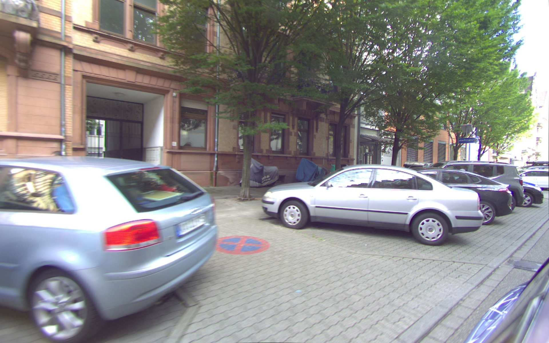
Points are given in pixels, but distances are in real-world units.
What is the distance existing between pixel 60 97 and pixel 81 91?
9.34ft

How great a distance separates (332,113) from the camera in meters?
17.9

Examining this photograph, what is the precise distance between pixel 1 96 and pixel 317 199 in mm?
9423

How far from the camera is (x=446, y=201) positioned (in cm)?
539

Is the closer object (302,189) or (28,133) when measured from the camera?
(302,189)

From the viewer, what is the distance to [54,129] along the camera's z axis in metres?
8.87

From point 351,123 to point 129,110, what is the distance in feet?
44.9

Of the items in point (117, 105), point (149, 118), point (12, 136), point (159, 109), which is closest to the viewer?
point (12, 136)

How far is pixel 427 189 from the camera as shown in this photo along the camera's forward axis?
5.51m

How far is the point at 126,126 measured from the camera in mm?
16043

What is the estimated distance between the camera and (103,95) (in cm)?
1221

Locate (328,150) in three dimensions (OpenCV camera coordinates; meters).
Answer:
(3.65, -1.09, 17.80)

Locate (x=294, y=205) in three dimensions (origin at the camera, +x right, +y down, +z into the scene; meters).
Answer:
(0.51, 0.79, 6.24)

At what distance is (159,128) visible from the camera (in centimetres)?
1205

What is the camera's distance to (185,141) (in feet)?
56.5

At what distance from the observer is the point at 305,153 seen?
1661 centimetres

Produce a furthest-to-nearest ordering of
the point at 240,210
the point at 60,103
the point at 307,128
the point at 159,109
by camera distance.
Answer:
1. the point at 307,128
2. the point at 159,109
3. the point at 60,103
4. the point at 240,210

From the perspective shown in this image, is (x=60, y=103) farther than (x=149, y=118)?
No

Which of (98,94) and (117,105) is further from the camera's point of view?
(117,105)

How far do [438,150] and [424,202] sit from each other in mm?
28088

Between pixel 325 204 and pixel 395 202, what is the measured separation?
4.53ft

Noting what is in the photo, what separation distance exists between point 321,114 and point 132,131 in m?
10.7

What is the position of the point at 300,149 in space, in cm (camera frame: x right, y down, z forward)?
(182, -110, 1776)
